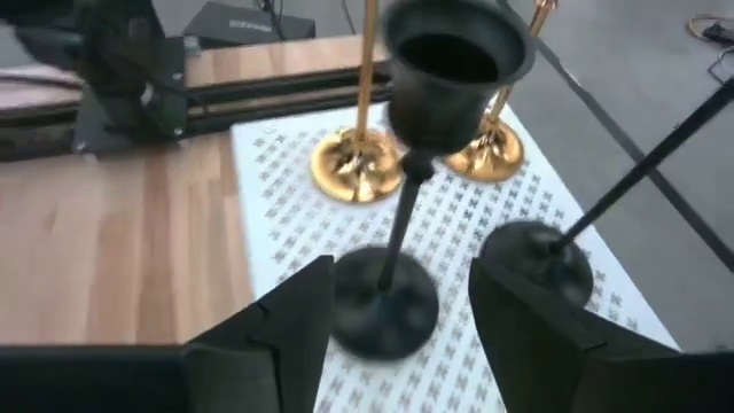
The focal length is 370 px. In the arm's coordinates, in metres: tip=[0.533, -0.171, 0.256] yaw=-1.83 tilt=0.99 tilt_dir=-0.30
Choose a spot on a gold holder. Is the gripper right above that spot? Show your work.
Gold holder: pixel (487, 161)
Where the gripper would land: (374, 360)
Offset right in the picture ≈ 0.081 m
Offset up in the picture ≈ 0.137 m
Picture right, in the arm's axes = (cos(yaw), sin(yaw)) = (cos(-1.83), sin(-1.83)) = (-0.256, -0.967)
Picture up, in the arm's axes = (-sin(yaw), cos(yaw)) = (0.967, -0.256)
Move = offset right · picture right + offset up · picture up = 0.081 · (-0.256, -0.967) + 0.137 · (0.967, -0.256) = (0.112, -0.113) m
Goal = tip + move = (0.533, -0.171) + (0.112, -0.113) = (0.645, -0.284) m
Distance to move = √(0.112² + (-0.113)²) = 0.159 m
Lined up (within 0.02 m)? 0.159 ≥ 0.02, so no
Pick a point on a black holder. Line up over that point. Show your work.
Black holder: pixel (531, 251)
Where the gripper would land: (374, 360)
Offset right in the picture ≈ 0.092 m
Offset up in the picture ≈ 0.060 m
Picture right, in the arm's axes = (cos(yaw), sin(yaw)) = (cos(-1.83), sin(-1.83)) = (-0.256, -0.967)
Picture up, in the arm's axes = (-sin(yaw), cos(yaw)) = (0.967, -0.256)
Move = offset right · picture right + offset up · picture up = 0.092 · (-0.256, -0.967) + 0.060 · (0.967, -0.256) = (0.034, -0.104) m
Goal = tip + move = (0.533, -0.171) + (0.034, -0.104) = (0.567, -0.275) m
Distance to move = √(0.034² + (-0.104)²) = 0.109 m
Lined up already (within 0.02 m)? 0.109 ≥ 0.02, so no
